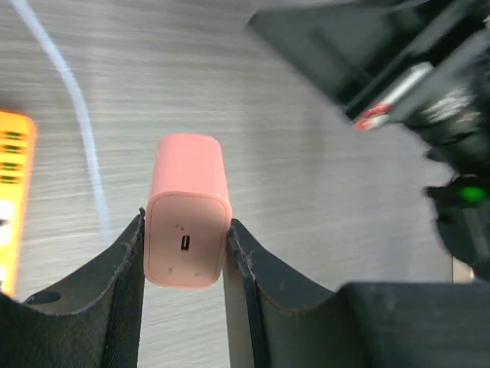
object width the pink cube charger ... 2.8 cm
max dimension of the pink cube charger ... 5.8 cm
